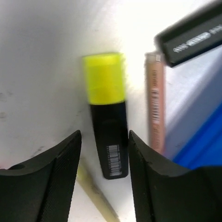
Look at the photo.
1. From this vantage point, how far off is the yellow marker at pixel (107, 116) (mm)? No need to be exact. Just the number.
128
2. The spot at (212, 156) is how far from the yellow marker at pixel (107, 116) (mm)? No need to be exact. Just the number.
82
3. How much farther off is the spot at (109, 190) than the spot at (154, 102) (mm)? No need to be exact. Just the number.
39
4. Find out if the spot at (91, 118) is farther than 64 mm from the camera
yes
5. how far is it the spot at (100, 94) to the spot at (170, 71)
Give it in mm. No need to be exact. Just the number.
56
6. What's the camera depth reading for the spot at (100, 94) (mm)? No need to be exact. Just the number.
122
